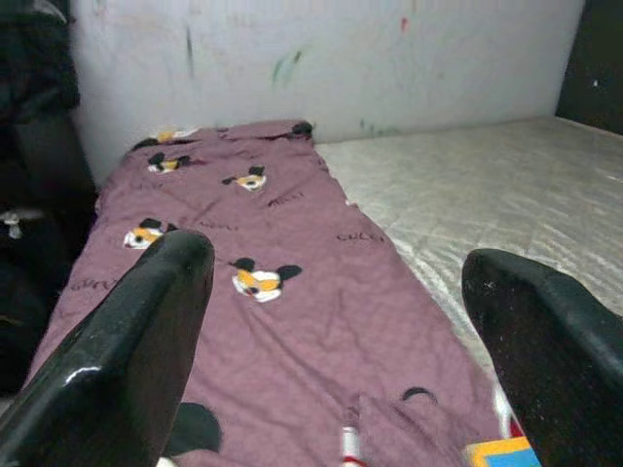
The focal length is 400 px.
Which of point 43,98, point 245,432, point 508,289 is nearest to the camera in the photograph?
point 508,289

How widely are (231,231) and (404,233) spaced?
0.386 m

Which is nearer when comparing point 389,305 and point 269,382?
point 269,382

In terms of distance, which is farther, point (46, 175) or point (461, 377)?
point (46, 175)

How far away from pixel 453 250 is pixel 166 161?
0.867m

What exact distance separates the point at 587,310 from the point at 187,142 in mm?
1344

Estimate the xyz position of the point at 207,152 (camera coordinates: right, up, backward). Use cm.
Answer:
(-33.6, 25.3, -124.4)

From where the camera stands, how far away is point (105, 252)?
83.2cm

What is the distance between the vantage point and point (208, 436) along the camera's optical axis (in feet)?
1.510

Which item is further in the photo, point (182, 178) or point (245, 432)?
point (182, 178)

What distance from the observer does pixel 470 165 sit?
124.1 cm

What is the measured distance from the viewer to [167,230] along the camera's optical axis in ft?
2.922

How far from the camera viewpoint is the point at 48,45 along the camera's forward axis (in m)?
0.936

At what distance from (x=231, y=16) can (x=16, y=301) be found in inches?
40.25

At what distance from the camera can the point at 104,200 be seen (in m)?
1.079

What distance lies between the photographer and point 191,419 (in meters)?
0.480

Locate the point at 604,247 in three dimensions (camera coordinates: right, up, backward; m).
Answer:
(0.596, -0.030, -0.809)

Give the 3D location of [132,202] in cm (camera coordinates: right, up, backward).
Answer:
(-46.2, 7.6, -100.5)

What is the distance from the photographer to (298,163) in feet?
3.900

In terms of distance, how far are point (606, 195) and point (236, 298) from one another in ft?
3.235

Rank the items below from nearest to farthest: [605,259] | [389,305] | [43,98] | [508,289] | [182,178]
[508,289] < [389,305] < [605,259] < [43,98] < [182,178]

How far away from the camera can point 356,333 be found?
1.955 feet

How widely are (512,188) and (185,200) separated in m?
0.875
